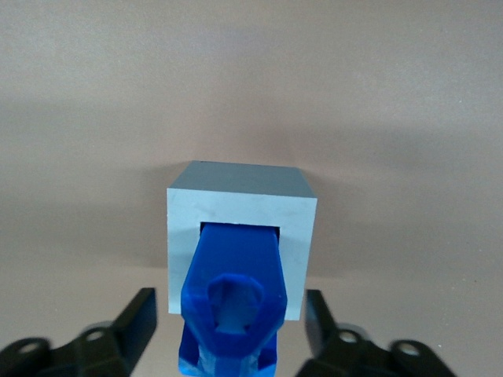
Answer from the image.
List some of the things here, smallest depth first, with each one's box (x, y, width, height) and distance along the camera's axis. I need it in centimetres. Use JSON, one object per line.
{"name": "blue plastic object", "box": [179, 223, 108, 154], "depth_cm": 13.5}
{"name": "light blue box", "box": [167, 161, 151, 159], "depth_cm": 18.0}

